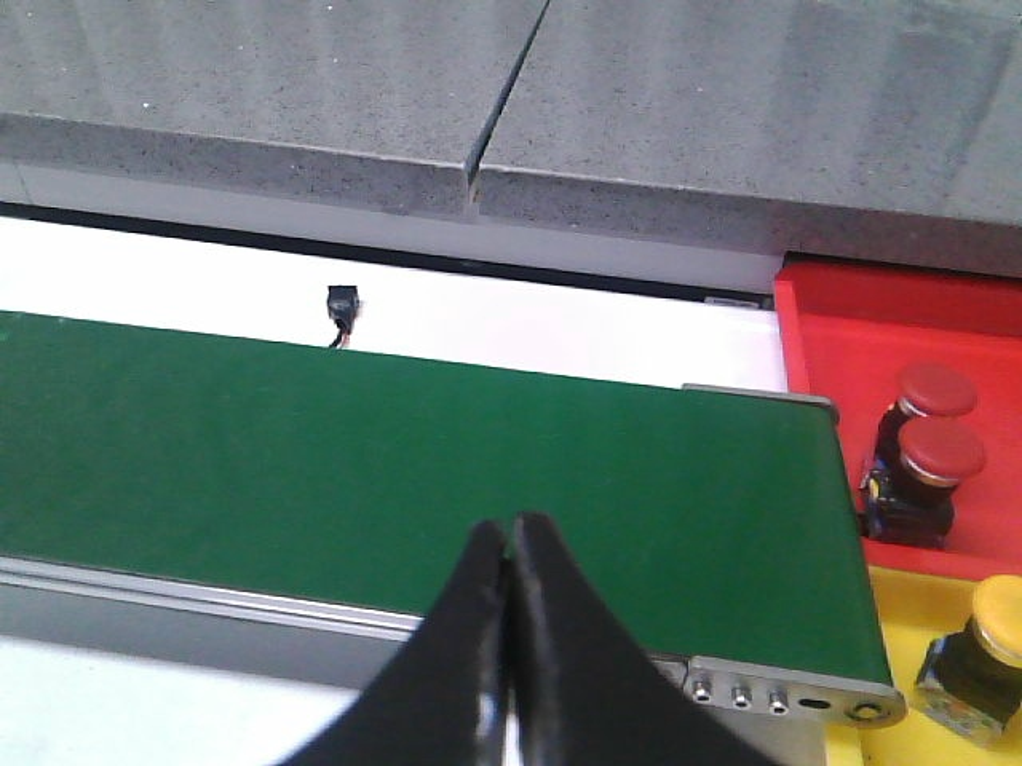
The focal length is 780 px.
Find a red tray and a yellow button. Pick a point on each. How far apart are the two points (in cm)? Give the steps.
Red tray: at (856, 323), depth ≈ 55.6 cm
Yellow button: at (998, 594), depth ≈ 31.3 cm
Gap across the image ≈ 13.1 cm
Depth gap = 55.6 - 31.3 = 24.3 cm
Straight-line distance = √(gap across the image² + depth gap²) = √(13.1² + 24.3²) = 27.6 cm
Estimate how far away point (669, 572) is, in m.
0.328
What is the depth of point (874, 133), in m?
0.576
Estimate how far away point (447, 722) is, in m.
0.066
